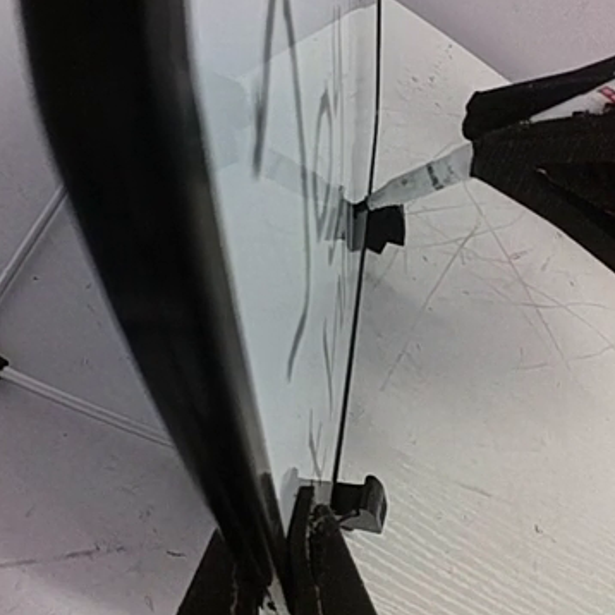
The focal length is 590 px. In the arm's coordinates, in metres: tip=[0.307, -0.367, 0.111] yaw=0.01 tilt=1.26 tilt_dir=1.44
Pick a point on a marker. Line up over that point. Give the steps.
Marker: pixel (614, 100)
Where the gripper would land: (151, 599)
Offset right in the image ≈ 0.074 m
Offset up in the image ≈ 0.096 m
Image right, in the arm's axes = (cos(yaw), sin(yaw)) = (cos(0.01), sin(0.01)) = (1.000, 0.010)
Image up, in the arm's axes = (-sin(yaw), cos(yaw)) = (-0.010, 1.000)
Move = offset right × image right + offset up × image up = 0.074 × (1.000, 0.010) + 0.096 × (-0.010, 1.000) = (0.073, 0.097) m
Goal = tip + move = (0.307, -0.367) + (0.073, 0.097) = (0.380, -0.270) m
Length of the move = √(0.073² + 0.097²) = 0.121 m
Lined up before the move (within 0.02 m)? 0.121 ≥ 0.02, so no
